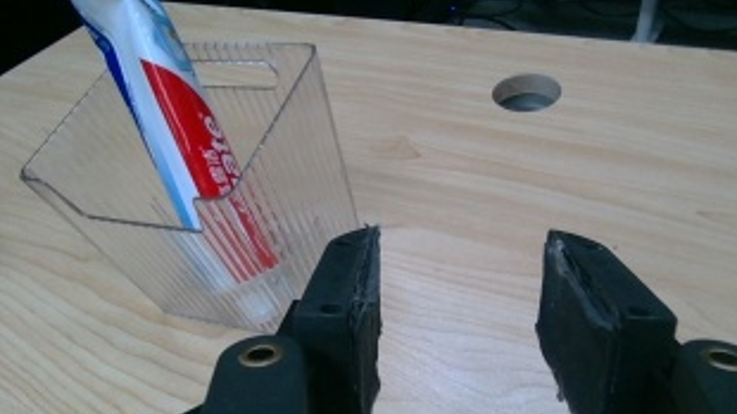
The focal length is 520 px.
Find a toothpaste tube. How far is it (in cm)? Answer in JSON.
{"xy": [124, 15], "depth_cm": 21.8}
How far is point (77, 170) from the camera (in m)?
0.235
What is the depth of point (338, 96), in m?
0.415
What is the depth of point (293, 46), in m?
0.228
